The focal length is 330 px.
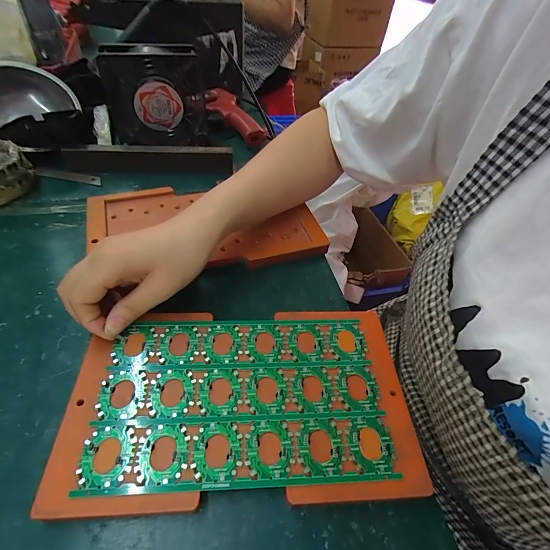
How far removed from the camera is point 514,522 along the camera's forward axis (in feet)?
0.569

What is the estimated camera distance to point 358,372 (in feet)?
0.838

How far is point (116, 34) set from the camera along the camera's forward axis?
493 millimetres

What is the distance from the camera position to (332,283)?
33.7 cm

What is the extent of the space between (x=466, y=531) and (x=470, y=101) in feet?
1.046

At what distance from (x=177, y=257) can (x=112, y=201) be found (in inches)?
6.77

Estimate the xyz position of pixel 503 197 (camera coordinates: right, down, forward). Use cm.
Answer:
(13.5, -4.6, 19.5)

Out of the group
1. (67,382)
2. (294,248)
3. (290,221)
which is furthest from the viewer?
(290,221)

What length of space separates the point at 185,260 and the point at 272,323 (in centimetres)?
8.9

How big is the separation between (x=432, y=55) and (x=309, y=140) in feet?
0.446

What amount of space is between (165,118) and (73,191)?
0.151 meters

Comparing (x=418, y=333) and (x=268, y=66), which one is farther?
(x=268, y=66)

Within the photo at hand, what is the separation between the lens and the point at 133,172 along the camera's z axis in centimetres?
42.3

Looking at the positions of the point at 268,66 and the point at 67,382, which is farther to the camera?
the point at 268,66

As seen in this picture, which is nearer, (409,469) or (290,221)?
(409,469)

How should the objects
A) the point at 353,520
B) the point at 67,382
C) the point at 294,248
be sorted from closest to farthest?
1. the point at 353,520
2. the point at 67,382
3. the point at 294,248

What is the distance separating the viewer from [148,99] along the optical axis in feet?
1.357

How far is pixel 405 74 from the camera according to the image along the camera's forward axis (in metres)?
0.254

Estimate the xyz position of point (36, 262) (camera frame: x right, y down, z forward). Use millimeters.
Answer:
(-232, -12, 318)

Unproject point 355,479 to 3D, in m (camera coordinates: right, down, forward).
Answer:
(0.051, 0.130, 0.207)

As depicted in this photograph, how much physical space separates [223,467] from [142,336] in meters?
0.118

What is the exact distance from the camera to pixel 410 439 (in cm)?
22.5

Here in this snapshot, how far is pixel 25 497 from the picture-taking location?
0.200 metres
